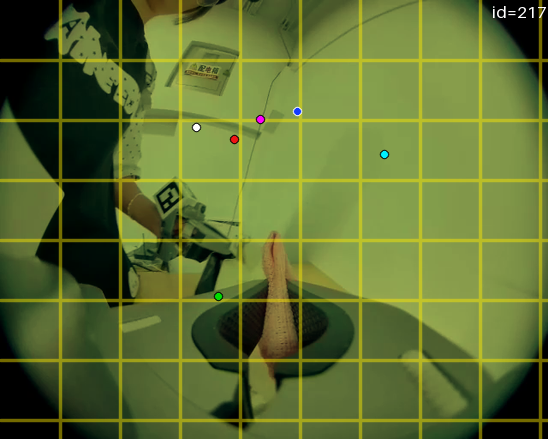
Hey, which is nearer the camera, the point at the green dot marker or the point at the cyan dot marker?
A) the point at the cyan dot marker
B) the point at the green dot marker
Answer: B
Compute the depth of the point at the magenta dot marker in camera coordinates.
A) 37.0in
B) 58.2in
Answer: A
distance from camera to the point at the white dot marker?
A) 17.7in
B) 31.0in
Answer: B
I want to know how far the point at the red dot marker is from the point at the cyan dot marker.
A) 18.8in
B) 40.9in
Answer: B
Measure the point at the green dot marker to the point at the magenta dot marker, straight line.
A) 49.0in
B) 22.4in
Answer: A
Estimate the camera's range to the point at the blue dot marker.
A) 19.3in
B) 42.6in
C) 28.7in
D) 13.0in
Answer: C
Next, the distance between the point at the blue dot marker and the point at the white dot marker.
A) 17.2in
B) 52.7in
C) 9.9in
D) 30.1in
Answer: D
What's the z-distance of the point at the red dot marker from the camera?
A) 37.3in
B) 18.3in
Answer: A
